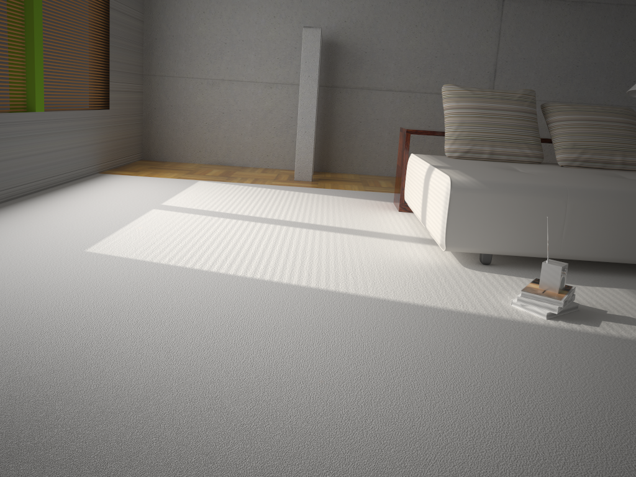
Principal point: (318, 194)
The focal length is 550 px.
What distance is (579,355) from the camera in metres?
2.12

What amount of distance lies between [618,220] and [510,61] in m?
4.21

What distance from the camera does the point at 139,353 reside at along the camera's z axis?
1.90 metres

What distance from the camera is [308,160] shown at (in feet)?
20.2

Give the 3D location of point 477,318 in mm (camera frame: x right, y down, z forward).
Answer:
(706, 548, 2433)

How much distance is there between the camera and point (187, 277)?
2712 millimetres

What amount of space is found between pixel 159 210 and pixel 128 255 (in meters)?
1.20

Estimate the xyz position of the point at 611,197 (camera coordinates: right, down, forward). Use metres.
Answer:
(1.67, 0.01, 3.13)

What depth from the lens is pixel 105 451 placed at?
4.52 ft

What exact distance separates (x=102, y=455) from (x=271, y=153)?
5.87 metres

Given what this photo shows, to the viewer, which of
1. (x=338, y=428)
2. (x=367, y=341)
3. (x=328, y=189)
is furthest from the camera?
(x=328, y=189)

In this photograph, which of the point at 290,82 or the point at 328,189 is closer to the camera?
the point at 328,189

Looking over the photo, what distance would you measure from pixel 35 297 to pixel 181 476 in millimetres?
1377

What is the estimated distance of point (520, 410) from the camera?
170cm

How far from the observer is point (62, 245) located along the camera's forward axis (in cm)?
312

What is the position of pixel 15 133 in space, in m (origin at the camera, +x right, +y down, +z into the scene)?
(-2.32, -0.47, 4.20)

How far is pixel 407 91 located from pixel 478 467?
594 centimetres

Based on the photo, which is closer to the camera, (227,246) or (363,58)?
(227,246)

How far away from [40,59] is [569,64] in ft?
19.5

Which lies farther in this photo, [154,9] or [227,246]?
[154,9]

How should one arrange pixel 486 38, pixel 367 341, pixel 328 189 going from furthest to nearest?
pixel 486 38, pixel 328 189, pixel 367 341

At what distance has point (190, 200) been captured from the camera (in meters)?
4.65

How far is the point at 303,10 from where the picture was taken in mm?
6815
